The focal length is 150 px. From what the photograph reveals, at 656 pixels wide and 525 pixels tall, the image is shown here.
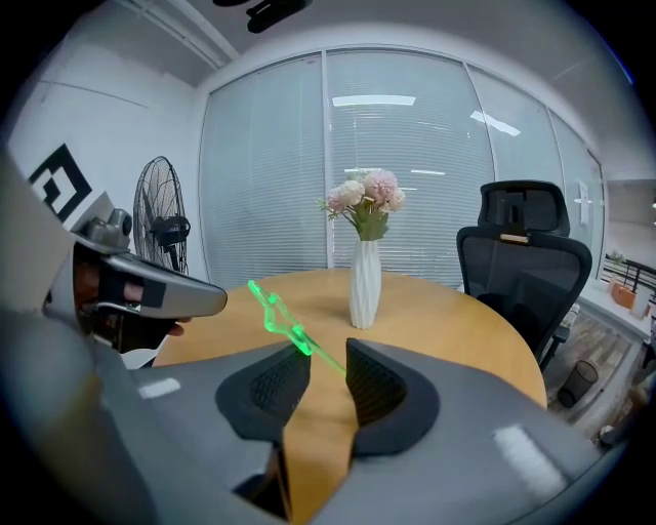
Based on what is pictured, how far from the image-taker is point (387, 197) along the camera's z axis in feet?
0.826

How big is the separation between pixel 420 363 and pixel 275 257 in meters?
1.040

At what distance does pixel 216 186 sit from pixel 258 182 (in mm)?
412

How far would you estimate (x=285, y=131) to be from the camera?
814mm

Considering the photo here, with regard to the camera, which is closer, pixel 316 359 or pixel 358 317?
pixel 316 359

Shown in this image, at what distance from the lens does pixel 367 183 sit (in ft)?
0.816

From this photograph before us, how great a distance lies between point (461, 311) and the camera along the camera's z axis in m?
0.388

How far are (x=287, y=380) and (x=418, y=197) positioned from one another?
0.986 meters

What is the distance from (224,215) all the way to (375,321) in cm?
121.8

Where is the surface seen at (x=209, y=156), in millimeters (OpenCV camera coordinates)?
(-965, -874, 944)

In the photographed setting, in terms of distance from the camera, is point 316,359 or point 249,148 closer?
point 316,359

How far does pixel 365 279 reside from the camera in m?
0.319

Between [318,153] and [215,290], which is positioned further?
[318,153]

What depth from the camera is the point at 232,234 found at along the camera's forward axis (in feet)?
3.445

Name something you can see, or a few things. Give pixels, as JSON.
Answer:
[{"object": "star", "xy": [272, 307]}]

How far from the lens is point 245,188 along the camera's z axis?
0.950 metres

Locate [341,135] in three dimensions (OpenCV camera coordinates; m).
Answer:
(0.088, -0.752, 0.768)

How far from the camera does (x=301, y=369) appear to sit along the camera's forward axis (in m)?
0.090
